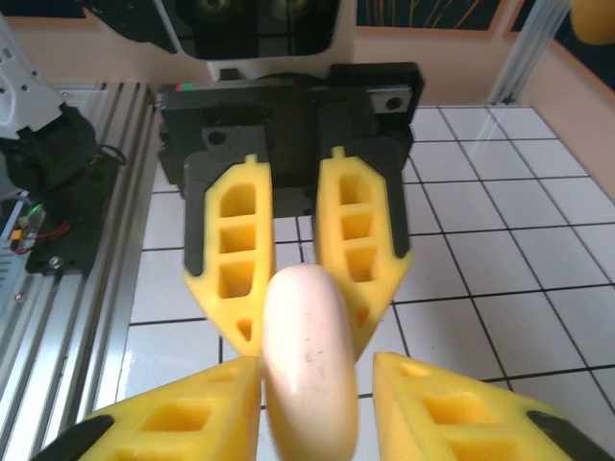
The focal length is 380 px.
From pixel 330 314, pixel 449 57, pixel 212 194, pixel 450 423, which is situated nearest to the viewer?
pixel 450 423

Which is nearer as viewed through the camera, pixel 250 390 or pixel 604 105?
pixel 250 390

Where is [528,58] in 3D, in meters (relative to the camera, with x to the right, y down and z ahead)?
(0.431, -0.344, 0.733)

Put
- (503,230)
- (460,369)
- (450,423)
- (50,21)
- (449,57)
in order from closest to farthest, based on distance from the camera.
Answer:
(450,423) → (460,369) → (503,230) → (50,21) → (449,57)

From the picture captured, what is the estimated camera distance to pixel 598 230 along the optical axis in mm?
551

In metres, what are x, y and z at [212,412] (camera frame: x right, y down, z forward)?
(-0.016, 0.031, 0.065)

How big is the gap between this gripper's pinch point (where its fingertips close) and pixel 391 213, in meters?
0.053

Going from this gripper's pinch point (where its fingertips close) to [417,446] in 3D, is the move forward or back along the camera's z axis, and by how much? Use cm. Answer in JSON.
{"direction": "back", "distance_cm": 3.5}

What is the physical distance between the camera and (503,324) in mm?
444

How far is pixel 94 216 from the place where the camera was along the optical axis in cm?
48.2

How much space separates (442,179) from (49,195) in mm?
534

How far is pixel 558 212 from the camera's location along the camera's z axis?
568mm

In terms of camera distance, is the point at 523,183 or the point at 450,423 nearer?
the point at 450,423

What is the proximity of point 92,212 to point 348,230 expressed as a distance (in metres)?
0.457

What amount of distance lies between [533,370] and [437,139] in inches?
15.74

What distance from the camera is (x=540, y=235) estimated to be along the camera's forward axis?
1.758 feet

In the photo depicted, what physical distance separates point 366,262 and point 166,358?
1.110 feet

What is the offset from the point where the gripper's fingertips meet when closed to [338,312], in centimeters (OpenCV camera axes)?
(0.6, -1.5, 0.0)

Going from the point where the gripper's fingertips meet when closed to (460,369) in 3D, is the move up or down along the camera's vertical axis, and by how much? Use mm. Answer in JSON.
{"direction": "down", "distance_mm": 111}

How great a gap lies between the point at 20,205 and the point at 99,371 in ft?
0.906

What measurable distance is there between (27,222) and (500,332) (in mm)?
590

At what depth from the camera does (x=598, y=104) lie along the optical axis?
24.07 inches

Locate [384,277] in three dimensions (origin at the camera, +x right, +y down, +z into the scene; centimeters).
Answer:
(2.3, 1.3, 11.3)

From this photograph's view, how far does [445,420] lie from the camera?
0.230 ft

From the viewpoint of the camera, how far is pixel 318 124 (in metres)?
0.126

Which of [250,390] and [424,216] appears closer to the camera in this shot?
[250,390]

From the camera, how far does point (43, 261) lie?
438 mm
